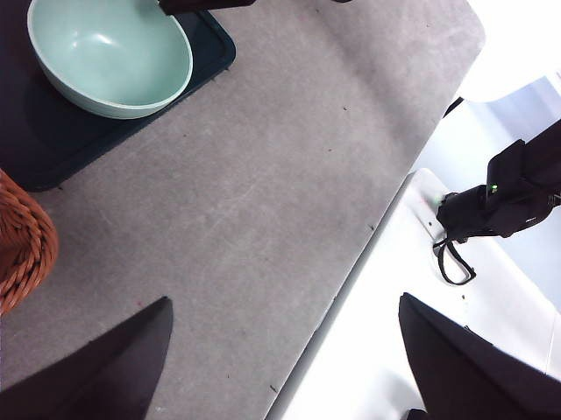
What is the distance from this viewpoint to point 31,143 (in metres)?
0.310

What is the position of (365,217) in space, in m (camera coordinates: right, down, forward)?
(0.094, 0.009, 0.481)

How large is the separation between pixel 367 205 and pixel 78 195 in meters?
0.316

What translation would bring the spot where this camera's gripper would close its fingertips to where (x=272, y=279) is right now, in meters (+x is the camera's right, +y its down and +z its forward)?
(-0.015, 0.038, 0.266)

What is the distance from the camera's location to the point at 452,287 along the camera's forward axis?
51.7 centimetres

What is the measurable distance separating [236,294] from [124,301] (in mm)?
96

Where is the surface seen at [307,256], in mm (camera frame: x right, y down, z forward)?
(21, 49, 419)

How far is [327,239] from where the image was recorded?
1.444 ft

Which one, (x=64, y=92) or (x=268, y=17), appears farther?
(x=268, y=17)

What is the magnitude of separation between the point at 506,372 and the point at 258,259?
0.318m

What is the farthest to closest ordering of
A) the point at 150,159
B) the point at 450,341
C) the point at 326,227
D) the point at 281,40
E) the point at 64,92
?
1. the point at 281,40
2. the point at 326,227
3. the point at 150,159
4. the point at 64,92
5. the point at 450,341

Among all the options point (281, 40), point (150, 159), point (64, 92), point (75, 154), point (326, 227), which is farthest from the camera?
point (281, 40)

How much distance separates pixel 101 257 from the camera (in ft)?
1.035

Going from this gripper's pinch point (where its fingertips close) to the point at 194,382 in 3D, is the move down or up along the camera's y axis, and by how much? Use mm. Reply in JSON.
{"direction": "down", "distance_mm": 111}

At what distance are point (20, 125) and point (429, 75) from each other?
22.63 inches

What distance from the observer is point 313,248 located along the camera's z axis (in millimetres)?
426

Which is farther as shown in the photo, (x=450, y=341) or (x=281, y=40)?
(x=281, y=40)

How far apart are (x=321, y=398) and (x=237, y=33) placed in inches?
15.72

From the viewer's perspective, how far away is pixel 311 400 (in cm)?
36.9

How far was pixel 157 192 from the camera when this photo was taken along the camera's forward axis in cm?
35.5

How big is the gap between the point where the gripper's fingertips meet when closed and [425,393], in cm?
4.4

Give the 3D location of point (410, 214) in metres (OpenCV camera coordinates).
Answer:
(0.162, 0.006, 0.521)

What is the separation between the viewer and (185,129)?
0.388 metres

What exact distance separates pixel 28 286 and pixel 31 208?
0.048 m

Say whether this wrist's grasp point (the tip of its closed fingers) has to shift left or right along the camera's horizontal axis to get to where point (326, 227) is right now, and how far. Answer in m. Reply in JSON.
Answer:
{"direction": "right", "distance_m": 0.043}

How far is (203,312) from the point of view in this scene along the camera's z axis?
1.132ft

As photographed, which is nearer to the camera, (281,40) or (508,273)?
(281,40)
